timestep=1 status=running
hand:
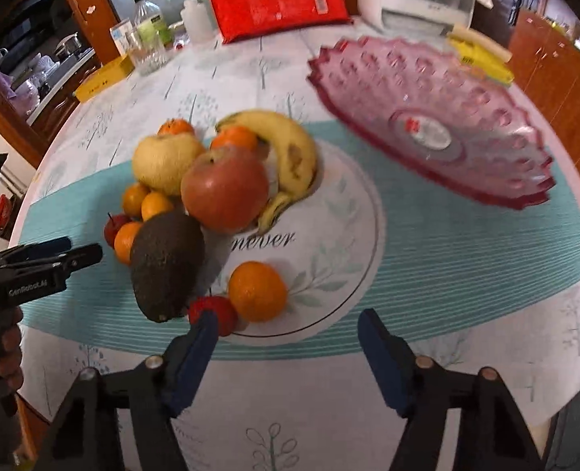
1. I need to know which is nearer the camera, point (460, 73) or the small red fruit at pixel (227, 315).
The small red fruit at pixel (227, 315).
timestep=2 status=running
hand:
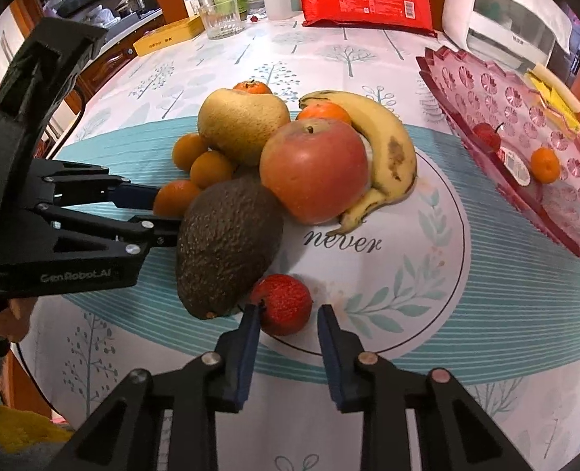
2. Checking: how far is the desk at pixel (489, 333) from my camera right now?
12cm.
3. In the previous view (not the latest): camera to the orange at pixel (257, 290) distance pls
15cm.
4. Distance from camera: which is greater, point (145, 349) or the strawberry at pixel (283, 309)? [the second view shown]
Point (145, 349).
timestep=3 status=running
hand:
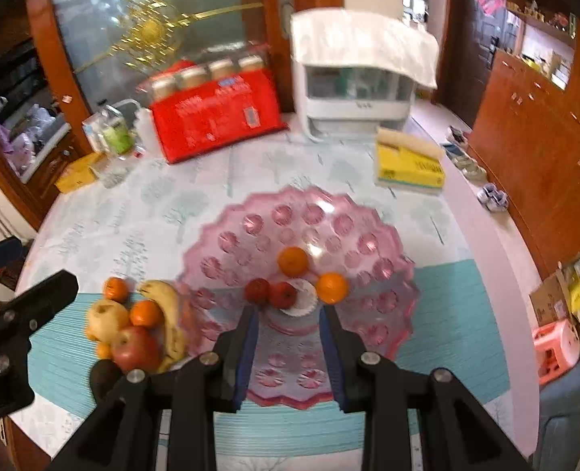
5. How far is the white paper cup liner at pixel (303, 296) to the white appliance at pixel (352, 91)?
40cm.
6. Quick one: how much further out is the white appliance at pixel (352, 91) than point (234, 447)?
22cm.
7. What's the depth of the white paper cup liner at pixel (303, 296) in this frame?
32cm.
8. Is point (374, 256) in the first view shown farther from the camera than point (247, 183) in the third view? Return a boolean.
False
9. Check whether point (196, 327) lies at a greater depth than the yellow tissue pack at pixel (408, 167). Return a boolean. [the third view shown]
False
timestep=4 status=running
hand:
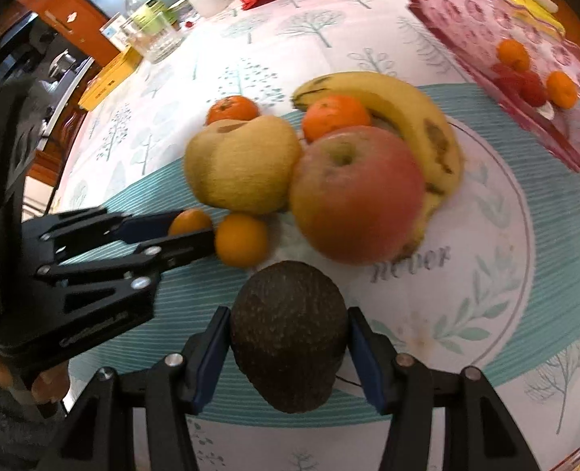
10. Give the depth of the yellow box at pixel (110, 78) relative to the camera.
35cm.
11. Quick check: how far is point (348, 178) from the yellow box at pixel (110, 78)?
60cm.
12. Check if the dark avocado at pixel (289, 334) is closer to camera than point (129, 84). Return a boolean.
True
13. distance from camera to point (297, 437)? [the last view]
12cm.
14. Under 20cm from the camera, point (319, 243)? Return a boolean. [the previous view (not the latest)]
False
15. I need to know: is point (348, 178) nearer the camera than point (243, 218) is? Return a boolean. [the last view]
True
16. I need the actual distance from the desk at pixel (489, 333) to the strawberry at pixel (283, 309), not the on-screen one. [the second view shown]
15cm.
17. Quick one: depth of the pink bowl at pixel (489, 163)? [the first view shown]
19cm.
